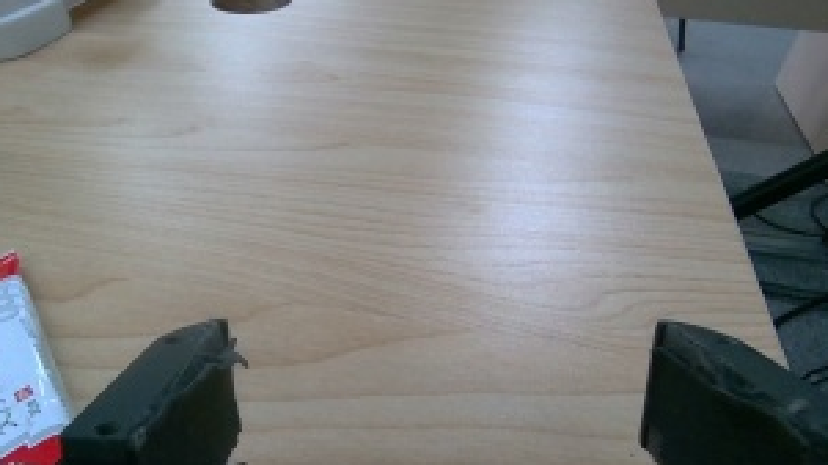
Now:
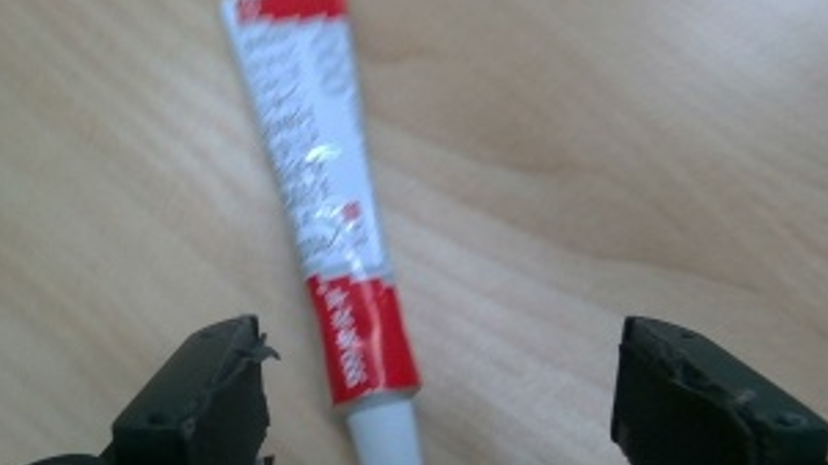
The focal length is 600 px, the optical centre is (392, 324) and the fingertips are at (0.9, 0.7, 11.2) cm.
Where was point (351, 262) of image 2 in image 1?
[26, 432]
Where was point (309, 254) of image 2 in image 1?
out of view
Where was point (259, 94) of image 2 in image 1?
out of view
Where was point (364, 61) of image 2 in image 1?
[48, 303]
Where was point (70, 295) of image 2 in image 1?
out of view
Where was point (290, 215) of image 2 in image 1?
out of view
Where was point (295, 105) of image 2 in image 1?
out of view
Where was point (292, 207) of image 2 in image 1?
out of view
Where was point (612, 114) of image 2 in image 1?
[288, 264]
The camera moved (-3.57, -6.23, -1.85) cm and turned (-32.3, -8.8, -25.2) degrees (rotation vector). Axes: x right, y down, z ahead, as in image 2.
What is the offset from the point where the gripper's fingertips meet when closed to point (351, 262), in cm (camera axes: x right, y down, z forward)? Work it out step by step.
Same point in image 1: (26, 432)
Lens distortion: small
With the camera's turn undone = (26, 432) rotated by (32.3, 8.8, 25.2) degrees = (169, -66)
Parallax in y = -66 - 262 = -328 px
Pixels from centre = -66 - 324 = -390 px
Depth = (focal length · move down - pixels from centre · move ahead) / parallax = (600 · (-6.23) - (-390) · (-1.85)) / (-328) = (-3738 - 721.5) / (-328) = -4459.5 / (-328) = 13.6 cm
Right of the camera = (x - centre x) · depth / focal length = (351 - 392) · 13.6 / 600 = -0.9 cm
Down from the camera = (y - centre y) · depth / focal length = (262 - 324) · 13.6 / 600 = -1.4 cm
Offset = (right, down, depth) - fingertips = (-0.9, -1.4, 13.6) - (0.9, 0.7, 11.2) = (-1.8, -2.1, 2.4) cm
Would closing now pinch that exact spot? no
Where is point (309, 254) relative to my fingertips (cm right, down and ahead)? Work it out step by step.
Same point in image 1: out of view, so can't triangulate
Estimated depth ≈ 14.2 cm
Right of the camera = (x - centre x) · depth / focal length = (309 - 392) · 14.2 / 600 = -2.0 cm
Down from the camera = (y - centre y) · depth / focal length = (254 - 324) · 14.2 / 600 = -1.7 cm
Offset = (right, down, depth) - fingertips = (-2.0, -1.7, 14.2) - (0.9, 0.7, 11.2) = (-2.9, -2.4, 3.0) cm
Would closing now pinch that exact spot? no
